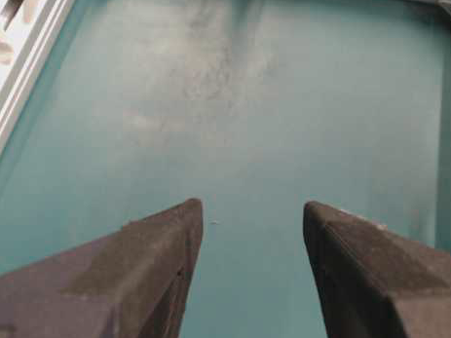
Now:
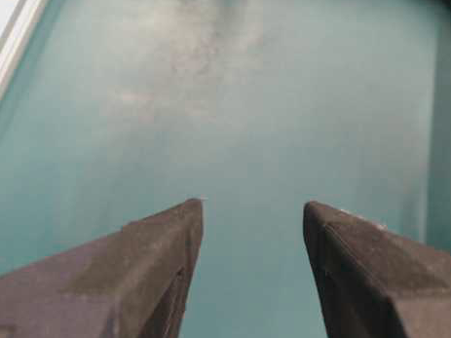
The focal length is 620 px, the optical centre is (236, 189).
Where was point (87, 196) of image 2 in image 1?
[99, 217]
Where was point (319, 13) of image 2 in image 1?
[327, 39]
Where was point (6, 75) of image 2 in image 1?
[21, 99]
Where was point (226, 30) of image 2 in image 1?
[236, 56]
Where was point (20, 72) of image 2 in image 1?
[35, 96]
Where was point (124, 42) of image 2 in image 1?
[136, 67]
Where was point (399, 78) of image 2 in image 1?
[407, 102]
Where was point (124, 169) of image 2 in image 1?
[136, 190]
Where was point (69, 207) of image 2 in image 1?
[82, 228]
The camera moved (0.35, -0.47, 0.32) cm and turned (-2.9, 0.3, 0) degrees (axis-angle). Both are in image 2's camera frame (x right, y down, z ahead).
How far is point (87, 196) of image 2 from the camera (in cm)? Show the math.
In image 1: (99, 217)
Lens distortion: small
Without the rotation = (99, 217) rotated by (2.9, -0.3, 0) degrees = (96, 186)
Disparity in y = 186 − 196 = -10 px
Pixels from centre = 186 − 189 = -3 px
Depth = (focal length × move down − pixels from centre × move ahead) ÷ disparity = (620 × (-0.47) − (-3) × 0.32) ÷ (-10) = (-291.4 − (-0.96)) ÷ (-10) = -290.44 ÷ (-10) = 29.0 cm
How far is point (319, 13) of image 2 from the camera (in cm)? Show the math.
In image 1: (327, 39)
Lens distortion: small
Without the rotation = (327, 39) rotated by (2.9, -0.3, 0) degrees = (325, 5)
Disparity in y = 5 − 13 = -8 px, too small to triangulate
Depth by eye ≈ 35.0 cm
